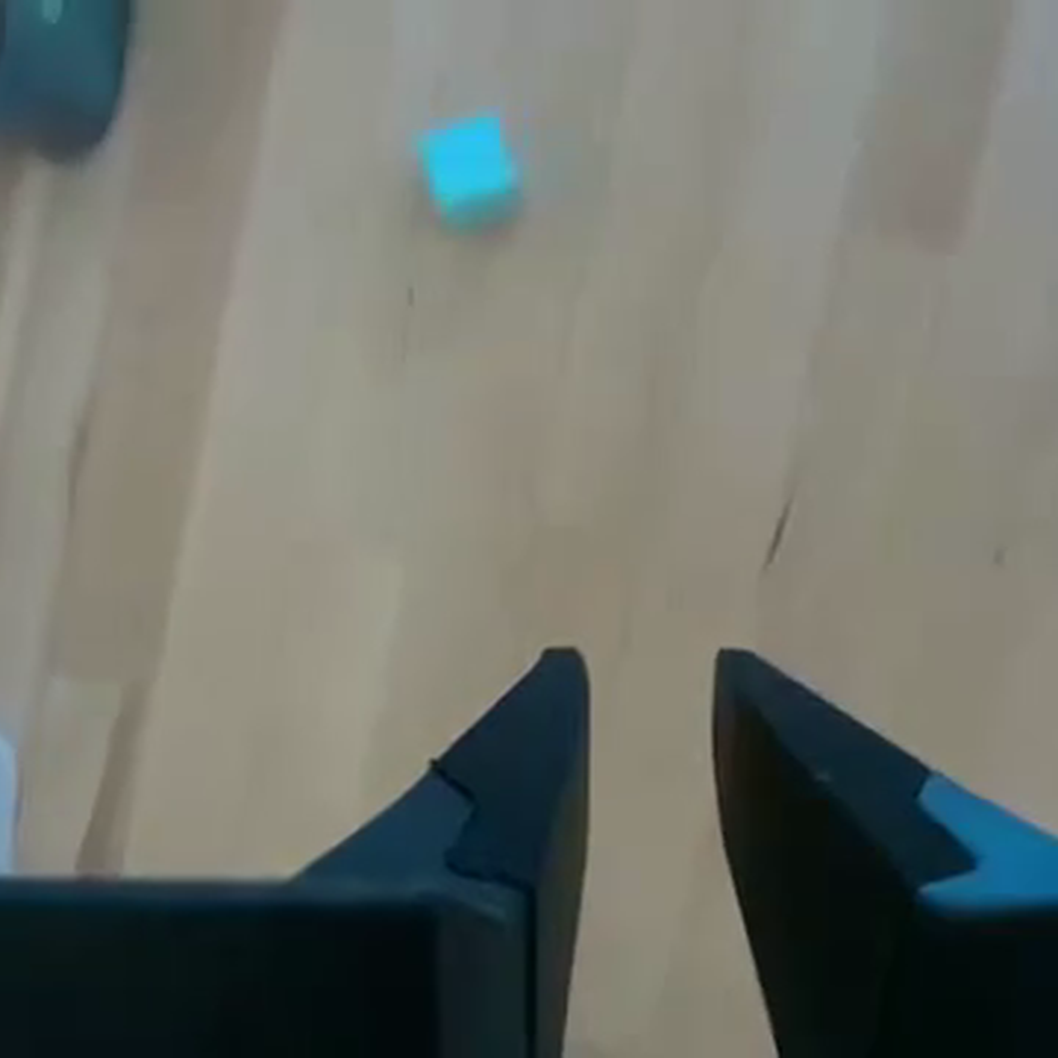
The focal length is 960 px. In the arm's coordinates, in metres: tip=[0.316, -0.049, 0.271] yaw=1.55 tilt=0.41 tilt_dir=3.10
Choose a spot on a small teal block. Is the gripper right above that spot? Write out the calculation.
Small teal block: pixel (471, 171)
Spot straight below the gripper: (577, 628)
Gap right in the picture ≈ -0.040 m
Gap up in the picture ≈ 0.170 m
Picture right, in the arm's axes = (cos(yaw), sin(yaw)) = (cos(1.55), sin(1.55)) = (0.021, 1.000)
Picture up, in the arm's axes = (-sin(yaw), cos(yaw)) = (-1.000, 0.021)
Move = gap right × picture right + gap up × picture up = -0.040 × (0.021, 1.000) + 0.170 × (-1.000, 0.021) = (-0.171, -0.036) m
Goal = tip + move = (0.316, -0.049) + (-0.171, -0.036) = (0.145, -0.085) m
Length of the move = √((-0.171)² + (-0.036)²) = 0.175 m
Lined up (within 0.02 m)? 0.175 ≥ 0.02, so no
